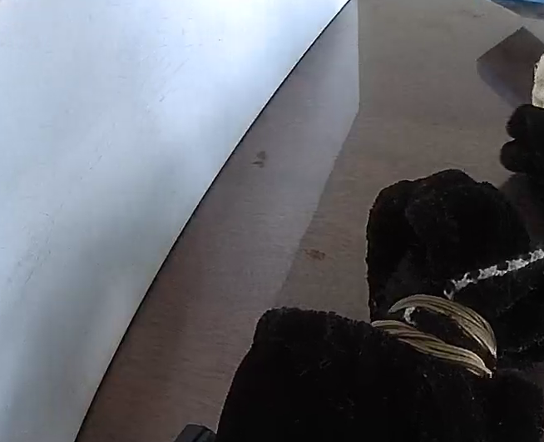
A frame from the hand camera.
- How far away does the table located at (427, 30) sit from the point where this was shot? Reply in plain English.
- The camera is 0.266 meters from the table located at (427, 30).
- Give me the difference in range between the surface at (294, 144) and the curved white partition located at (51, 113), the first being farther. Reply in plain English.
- Around 0.093 meters, I think.
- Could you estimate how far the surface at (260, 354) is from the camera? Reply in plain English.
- Close to 0.095 meters.
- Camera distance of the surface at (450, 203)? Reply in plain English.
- Maybe 0.111 meters.
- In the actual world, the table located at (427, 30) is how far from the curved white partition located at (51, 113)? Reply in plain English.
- About 0.221 meters, straight-line.
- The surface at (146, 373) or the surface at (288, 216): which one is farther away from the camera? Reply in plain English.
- I'd go with the surface at (288, 216).
